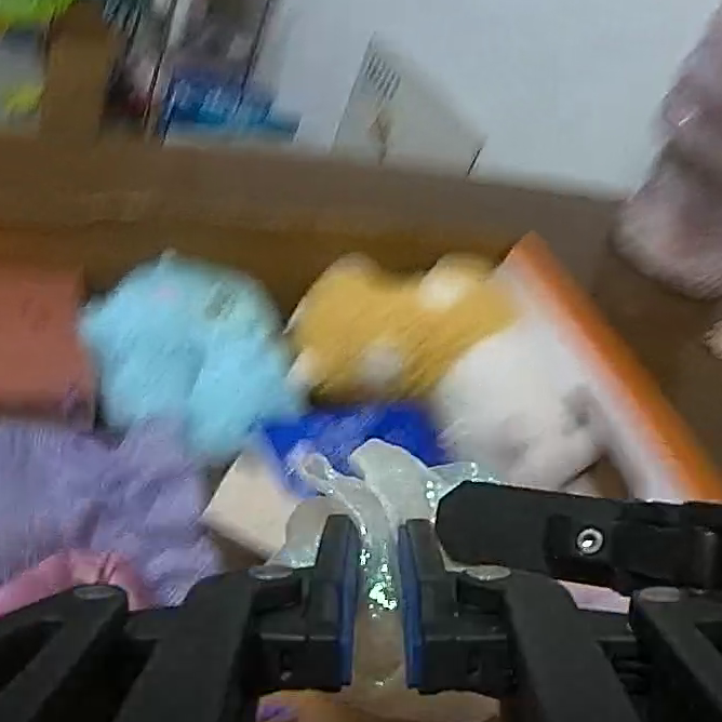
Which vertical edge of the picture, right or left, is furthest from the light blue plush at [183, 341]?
right
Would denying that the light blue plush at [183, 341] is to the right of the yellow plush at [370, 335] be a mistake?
no
